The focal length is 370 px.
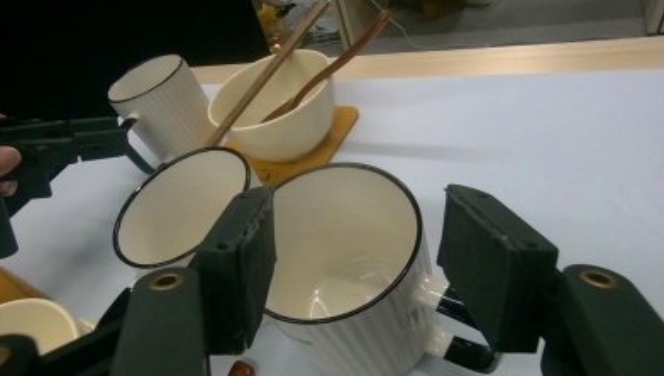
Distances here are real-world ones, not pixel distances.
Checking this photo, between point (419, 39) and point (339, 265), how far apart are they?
1759mm

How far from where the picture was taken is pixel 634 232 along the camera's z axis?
22.1 cm

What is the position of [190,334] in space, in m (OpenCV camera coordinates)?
(-0.021, 0.022, 0.054)

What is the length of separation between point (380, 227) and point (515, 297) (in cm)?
14.3

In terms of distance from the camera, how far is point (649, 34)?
1.345 metres

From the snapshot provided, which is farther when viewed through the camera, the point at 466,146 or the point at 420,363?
the point at 466,146

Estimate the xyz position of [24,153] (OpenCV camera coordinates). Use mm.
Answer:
(-230, -26, 270)

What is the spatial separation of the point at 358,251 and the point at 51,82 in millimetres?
1130

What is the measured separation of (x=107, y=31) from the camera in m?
1.080

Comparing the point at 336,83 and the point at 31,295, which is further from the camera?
the point at 336,83

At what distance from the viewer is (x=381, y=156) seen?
0.329m

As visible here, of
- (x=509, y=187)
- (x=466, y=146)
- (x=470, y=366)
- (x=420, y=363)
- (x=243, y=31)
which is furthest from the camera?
(x=243, y=31)

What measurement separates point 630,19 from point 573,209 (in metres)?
1.683

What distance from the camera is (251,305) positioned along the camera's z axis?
7.7 centimetres

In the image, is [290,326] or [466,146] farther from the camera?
[466,146]

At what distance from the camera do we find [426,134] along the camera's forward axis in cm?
33.1

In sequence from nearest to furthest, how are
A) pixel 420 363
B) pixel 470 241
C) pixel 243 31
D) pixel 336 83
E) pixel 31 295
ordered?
pixel 470 241
pixel 420 363
pixel 31 295
pixel 336 83
pixel 243 31

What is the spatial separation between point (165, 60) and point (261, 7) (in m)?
2.318

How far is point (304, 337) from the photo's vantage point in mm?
154

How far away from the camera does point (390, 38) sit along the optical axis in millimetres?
1867

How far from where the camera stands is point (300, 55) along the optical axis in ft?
1.194

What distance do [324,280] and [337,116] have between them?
0.190 meters

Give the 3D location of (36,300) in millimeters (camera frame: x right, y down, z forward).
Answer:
(-163, 62, 200)
